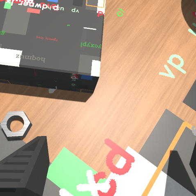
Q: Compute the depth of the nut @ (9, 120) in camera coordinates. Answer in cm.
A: Approximately 10.3 centimetres.
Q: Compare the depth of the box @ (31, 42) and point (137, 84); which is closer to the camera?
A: The box @ (31, 42).
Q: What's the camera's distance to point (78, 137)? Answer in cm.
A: Approximately 11.0 centimetres.
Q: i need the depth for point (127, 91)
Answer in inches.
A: Approximately 4.8 inches.
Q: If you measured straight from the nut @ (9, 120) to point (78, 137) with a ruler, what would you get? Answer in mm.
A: Approximately 37 millimetres.
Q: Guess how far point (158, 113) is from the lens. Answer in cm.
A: Approximately 12.1 centimetres.
